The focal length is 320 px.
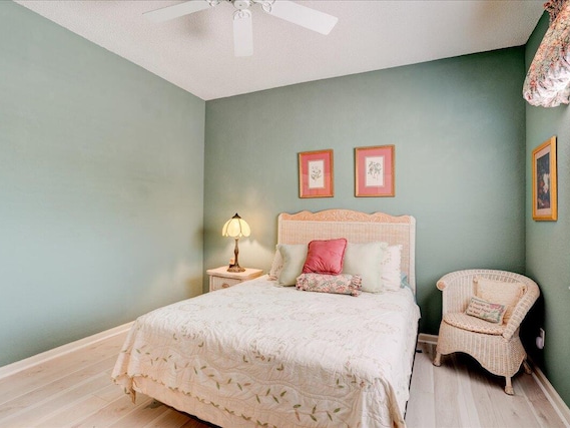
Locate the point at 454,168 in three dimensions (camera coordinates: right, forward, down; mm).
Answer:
(1634, 3134, -436)

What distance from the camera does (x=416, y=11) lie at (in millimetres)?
2461

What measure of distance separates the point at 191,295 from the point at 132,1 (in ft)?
10.6

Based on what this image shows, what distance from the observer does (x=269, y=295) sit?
2537 millimetres

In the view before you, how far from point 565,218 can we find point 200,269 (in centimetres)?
380

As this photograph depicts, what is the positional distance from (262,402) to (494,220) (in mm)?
2648

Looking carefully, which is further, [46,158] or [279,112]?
[279,112]

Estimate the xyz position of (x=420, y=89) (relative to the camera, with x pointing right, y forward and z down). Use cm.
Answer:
(137, 328, -126)

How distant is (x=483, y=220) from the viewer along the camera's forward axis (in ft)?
9.94

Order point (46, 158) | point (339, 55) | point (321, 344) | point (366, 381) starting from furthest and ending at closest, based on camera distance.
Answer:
point (339, 55)
point (46, 158)
point (321, 344)
point (366, 381)

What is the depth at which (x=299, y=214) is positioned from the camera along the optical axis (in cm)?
378

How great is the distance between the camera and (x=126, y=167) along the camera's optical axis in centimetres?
331

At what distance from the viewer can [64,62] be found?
2748mm

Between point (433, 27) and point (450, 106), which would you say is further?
point (450, 106)

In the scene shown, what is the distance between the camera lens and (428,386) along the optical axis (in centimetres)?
235

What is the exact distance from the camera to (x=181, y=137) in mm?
4047

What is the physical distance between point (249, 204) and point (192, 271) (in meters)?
1.17

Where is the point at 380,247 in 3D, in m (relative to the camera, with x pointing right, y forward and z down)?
(0.85, 2.90, 0.30)

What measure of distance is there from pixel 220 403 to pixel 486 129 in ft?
10.4

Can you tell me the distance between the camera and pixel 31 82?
2531 millimetres

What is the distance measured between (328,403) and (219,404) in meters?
0.59

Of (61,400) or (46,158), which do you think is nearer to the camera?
(61,400)

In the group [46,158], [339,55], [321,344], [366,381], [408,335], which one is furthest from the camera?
[339,55]
